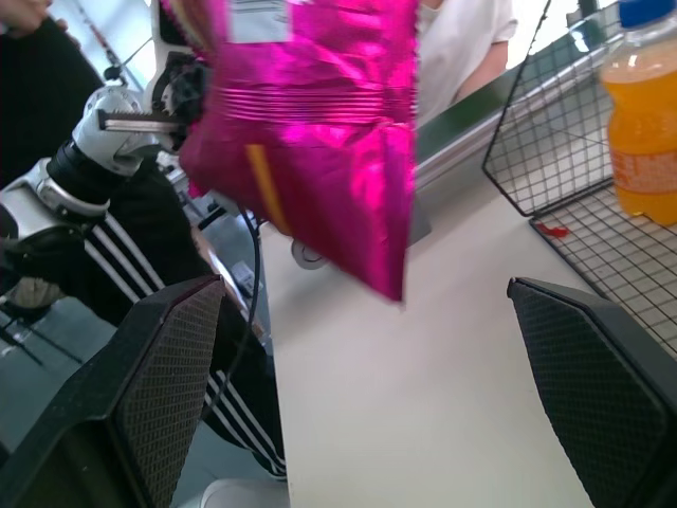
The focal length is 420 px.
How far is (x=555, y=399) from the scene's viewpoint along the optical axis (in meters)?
0.082

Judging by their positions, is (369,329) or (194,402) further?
(369,329)

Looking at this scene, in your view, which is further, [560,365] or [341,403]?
[341,403]

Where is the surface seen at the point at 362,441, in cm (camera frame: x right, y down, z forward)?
(1.9, 13.2, 28.9)

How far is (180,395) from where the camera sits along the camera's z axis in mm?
75

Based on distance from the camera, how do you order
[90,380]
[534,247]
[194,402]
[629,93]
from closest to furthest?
[90,380], [194,402], [629,93], [534,247]

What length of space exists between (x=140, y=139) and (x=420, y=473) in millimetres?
315

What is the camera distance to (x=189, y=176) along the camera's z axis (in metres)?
0.199

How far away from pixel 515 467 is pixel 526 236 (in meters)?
0.206

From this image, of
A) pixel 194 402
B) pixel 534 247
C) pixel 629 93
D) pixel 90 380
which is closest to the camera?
pixel 90 380

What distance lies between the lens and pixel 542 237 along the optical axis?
1.173 feet

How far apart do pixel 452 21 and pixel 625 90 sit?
62.8cm

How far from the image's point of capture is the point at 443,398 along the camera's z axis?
0.930 feet

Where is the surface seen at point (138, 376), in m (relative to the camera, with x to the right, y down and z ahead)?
(-0.030, 0.018, 0.062)

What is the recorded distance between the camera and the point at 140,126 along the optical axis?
270 mm

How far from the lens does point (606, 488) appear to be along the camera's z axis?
6.8cm

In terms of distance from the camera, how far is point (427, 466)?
252 mm

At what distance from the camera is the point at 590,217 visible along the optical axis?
1.152 ft

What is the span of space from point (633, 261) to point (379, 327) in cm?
19.9

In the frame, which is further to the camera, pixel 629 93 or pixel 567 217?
pixel 567 217

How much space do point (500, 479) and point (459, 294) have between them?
6.11 inches

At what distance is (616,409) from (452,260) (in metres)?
0.333

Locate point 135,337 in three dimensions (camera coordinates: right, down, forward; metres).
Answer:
(-0.033, 0.014, 0.068)
